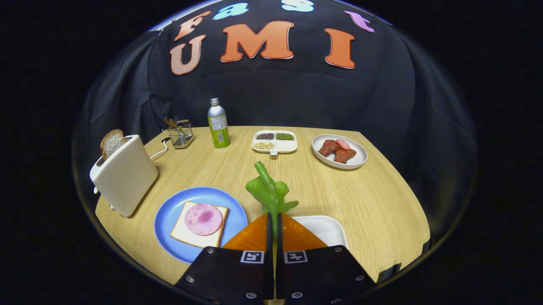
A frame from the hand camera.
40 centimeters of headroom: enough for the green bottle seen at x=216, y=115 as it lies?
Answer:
yes
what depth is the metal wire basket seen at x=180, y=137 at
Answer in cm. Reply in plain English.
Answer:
Depth: 45.6 centimeters.
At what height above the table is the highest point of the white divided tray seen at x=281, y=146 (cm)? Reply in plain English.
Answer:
It reaches 1.9 centimeters.
